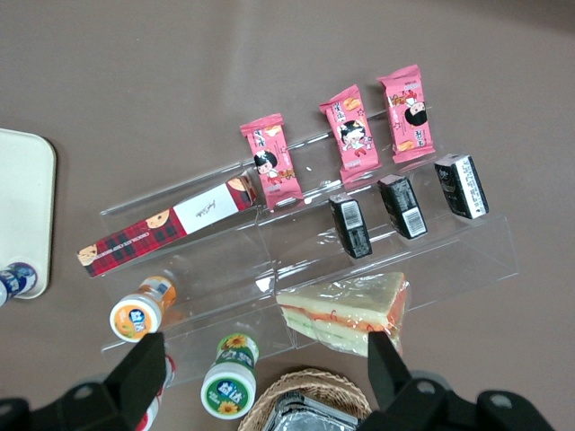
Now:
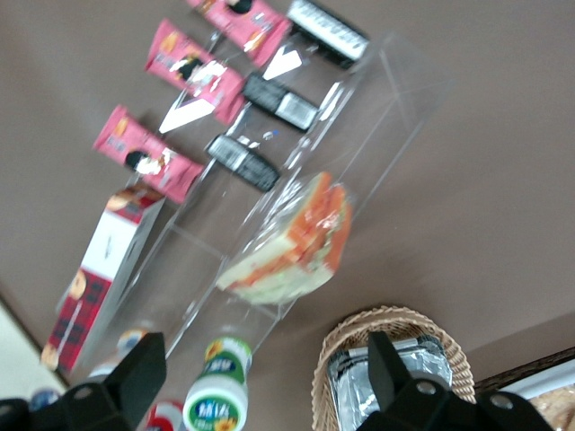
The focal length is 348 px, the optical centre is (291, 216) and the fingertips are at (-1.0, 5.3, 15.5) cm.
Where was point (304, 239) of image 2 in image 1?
[390, 323]
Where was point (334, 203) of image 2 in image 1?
[402, 301]
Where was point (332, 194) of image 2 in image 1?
[402, 294]
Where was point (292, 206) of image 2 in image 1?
[376, 285]
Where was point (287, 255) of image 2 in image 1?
[375, 327]
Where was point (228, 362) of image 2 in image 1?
[250, 360]
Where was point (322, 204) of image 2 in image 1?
[399, 299]
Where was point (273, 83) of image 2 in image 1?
[413, 194]
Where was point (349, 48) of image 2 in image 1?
[473, 209]
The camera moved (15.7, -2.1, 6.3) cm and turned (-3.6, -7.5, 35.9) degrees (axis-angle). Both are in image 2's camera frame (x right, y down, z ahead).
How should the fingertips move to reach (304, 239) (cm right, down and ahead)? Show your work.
Match in image 1: (390, 323)
Lens distortion: small
Corrected for the turn = (390, 323) rotated by (3.6, 7.5, -35.9) degrees = (478, 211)
Shift in x = 478 - 304 = 174 px
Pixels from centre = 478 - 291 = 187 px
Depth = (focal length * move right - pixels from centre * move ahead) / shift = (348 * 15.7 - 187 * 6.3) / 174 = (5463.6 - 1178.1) / 174 = 4285.5 / 174 = 24.6 cm
Right of the camera = (x - centre x) * depth / focal length = (304 - 291) * 24.6 / 348 = 0.9 cm
Down from the camera = (y - centre y) * depth / focal length = (239 - 216) * 24.6 / 348 = 1.6 cm
From the fingertips = (right, down, depth) - fingertips = (0.9, 1.6, 24.6) - (-1.0, 5.3, 15.5) = (1.9, -3.7, 9.1) cm
Between the fingers? no
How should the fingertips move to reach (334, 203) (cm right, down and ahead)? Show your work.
Match in image 1: (402, 301)
Lens distortion: small
Corrected for the turn = (402, 301) rotated by (3.6, 7.5, -35.9) degrees = (475, 185)
Shift in x = 475 - 334 = 141 px
Pixels from centre = 475 - 291 = 184 px
Depth = (focal length * move right - pixels from centre * move ahead) / shift = (348 * 15.7 - 184 * 6.3) / 141 = (5463.6 - 1159.2) / 141 = 4304.4 / 141 = 30.5 cm
Right of the camera = (x - centre x) * depth / focal length = (334 - 291) * 30.5 / 348 = 3.8 cm
Down from the camera = (y - centre y) * depth / focal length = (203 - 216) * 30.5 / 348 = -1.1 cm
From the fingertips = (right, down, depth) - fingertips = (3.8, -1.1, 30.5) - (-1.0, 5.3, 15.5) = (4.8, -6.4, 15.0) cm
Between the fingers? no
